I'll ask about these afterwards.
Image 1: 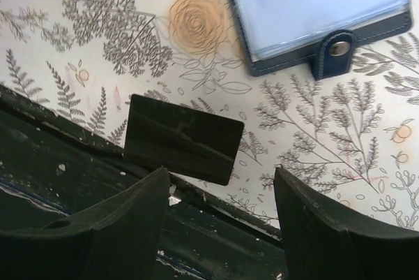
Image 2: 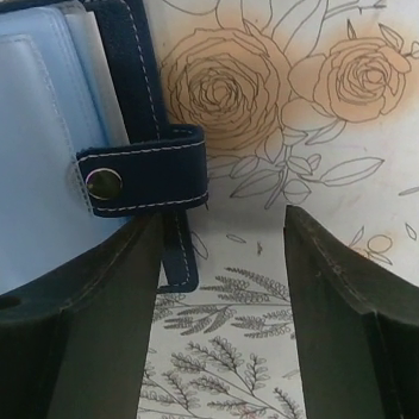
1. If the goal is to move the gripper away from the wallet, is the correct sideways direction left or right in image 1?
Left
